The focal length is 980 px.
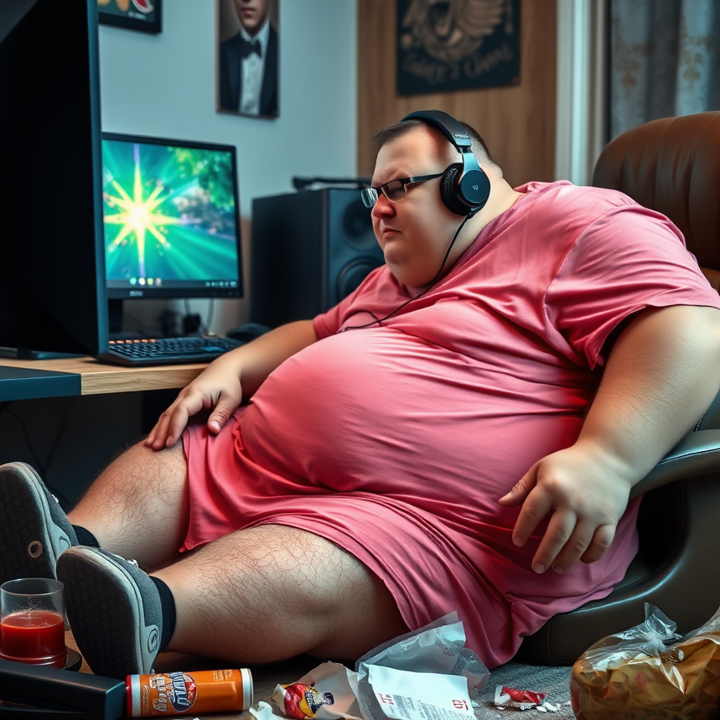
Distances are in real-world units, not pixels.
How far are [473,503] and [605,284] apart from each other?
1.19 ft

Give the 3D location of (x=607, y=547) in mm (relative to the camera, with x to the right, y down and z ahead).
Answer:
(317, 241, 1259)

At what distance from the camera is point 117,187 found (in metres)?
2.20

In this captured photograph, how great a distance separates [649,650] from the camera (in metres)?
1.22

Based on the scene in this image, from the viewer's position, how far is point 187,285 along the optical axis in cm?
232

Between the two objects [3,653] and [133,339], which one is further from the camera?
[133,339]

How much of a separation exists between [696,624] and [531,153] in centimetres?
166

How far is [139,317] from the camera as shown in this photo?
8.26 feet

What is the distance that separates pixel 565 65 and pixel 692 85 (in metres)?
0.35

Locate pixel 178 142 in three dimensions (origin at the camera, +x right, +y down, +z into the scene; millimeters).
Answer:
(-428, -515, 2331)

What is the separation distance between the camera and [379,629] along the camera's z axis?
1.33m

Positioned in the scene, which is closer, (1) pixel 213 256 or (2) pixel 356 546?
(2) pixel 356 546

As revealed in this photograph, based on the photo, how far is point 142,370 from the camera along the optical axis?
1.70 metres

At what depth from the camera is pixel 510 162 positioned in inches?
113

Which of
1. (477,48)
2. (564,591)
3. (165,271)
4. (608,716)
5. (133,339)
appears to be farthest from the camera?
(477,48)

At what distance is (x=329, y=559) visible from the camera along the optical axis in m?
1.28

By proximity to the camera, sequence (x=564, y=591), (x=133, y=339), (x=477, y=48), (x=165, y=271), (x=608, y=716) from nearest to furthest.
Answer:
(x=608, y=716) → (x=564, y=591) → (x=133, y=339) → (x=165, y=271) → (x=477, y=48)

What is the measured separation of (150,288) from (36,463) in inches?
19.5

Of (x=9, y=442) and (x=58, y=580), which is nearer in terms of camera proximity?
(x=58, y=580)

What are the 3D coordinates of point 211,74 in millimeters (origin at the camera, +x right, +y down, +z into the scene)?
(-402, -774, 2671)

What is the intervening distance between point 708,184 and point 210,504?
3.14 feet

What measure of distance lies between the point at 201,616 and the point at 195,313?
1411 millimetres

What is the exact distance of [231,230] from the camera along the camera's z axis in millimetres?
2428
